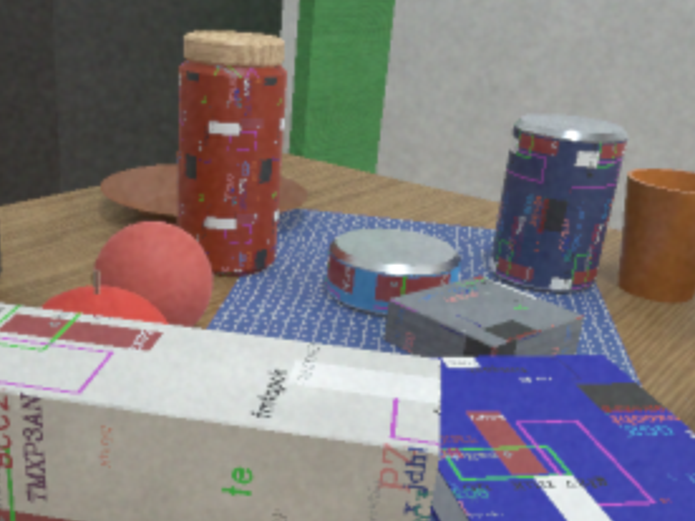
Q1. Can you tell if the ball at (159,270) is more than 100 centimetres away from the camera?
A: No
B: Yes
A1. A

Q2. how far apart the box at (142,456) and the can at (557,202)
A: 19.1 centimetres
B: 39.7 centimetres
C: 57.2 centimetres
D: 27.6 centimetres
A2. B

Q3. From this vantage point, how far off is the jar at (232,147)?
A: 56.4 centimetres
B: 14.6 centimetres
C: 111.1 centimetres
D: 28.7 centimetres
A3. A

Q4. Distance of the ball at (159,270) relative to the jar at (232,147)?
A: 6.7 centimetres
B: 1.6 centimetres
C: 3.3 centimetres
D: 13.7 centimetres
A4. D

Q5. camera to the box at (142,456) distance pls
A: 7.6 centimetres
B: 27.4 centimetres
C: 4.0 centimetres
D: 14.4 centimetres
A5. B

